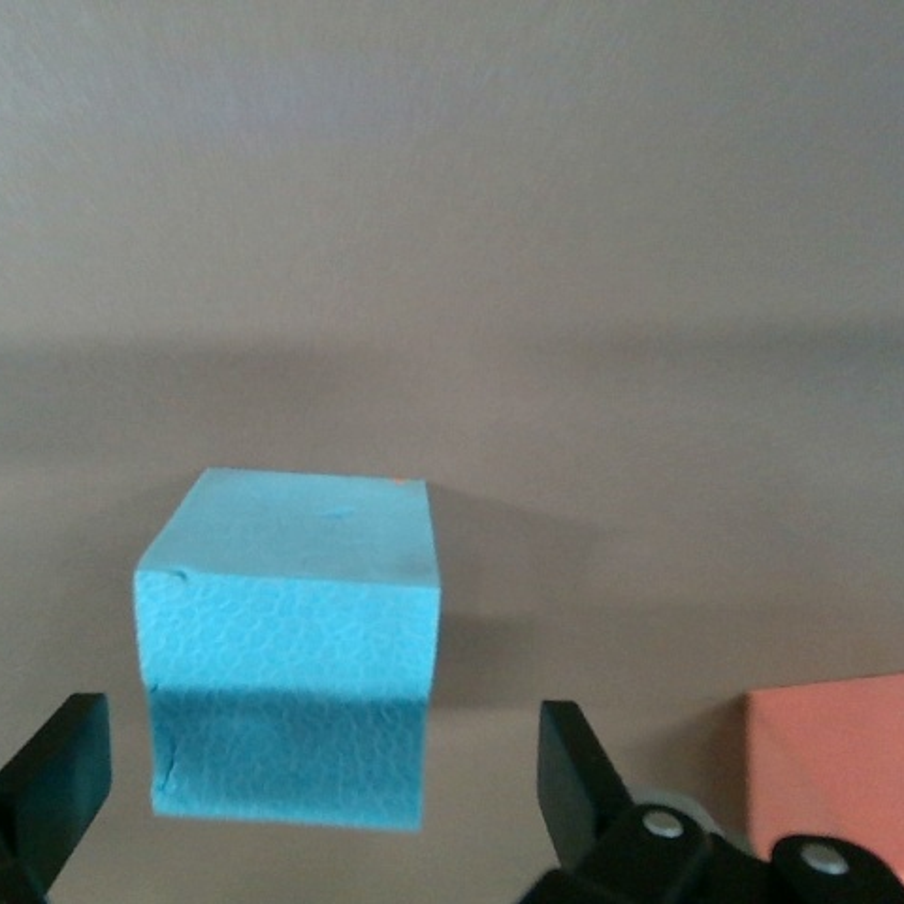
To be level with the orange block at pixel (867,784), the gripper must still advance 0.4 inches.
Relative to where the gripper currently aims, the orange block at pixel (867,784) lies 5.1 inches right and 0.7 inches down.
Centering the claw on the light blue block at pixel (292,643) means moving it 0.2 inches left and 1.2 inches up.
